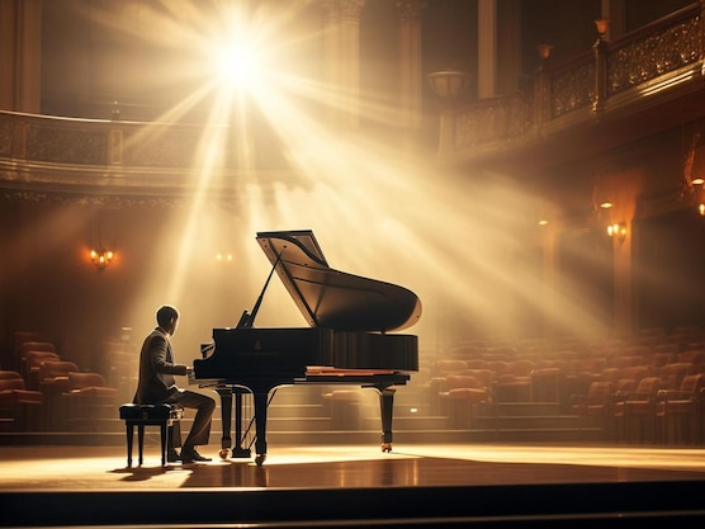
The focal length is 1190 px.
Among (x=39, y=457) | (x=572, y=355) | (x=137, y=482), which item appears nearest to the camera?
(x=137, y=482)

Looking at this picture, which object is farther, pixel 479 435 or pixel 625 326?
pixel 625 326

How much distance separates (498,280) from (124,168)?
5845 mm

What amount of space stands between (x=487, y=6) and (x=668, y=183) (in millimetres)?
4735

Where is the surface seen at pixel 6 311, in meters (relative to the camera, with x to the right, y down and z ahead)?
(-4.90, 0.67, 16.93)

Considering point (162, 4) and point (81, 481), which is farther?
point (162, 4)

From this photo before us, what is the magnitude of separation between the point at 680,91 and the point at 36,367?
7.58m

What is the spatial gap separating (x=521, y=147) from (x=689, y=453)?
24.9 feet

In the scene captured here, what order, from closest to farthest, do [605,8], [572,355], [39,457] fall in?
1. [39,457]
2. [572,355]
3. [605,8]

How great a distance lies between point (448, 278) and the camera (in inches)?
722

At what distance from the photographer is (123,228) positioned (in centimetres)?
1777

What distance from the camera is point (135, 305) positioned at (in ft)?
58.2

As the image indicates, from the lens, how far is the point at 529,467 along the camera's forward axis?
21.9 feet

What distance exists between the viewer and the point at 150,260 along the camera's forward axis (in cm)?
1788

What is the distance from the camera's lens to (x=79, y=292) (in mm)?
17528

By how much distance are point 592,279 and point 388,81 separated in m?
4.99

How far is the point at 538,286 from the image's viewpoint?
1767 centimetres

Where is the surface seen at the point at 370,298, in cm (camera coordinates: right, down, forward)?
(11, 21, 734)

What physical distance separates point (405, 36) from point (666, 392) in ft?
32.3

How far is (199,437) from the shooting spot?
7522 millimetres

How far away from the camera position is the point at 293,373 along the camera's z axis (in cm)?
684

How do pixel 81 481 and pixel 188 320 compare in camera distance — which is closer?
pixel 81 481

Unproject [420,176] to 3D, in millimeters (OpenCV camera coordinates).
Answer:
(970, -1251, 16991)
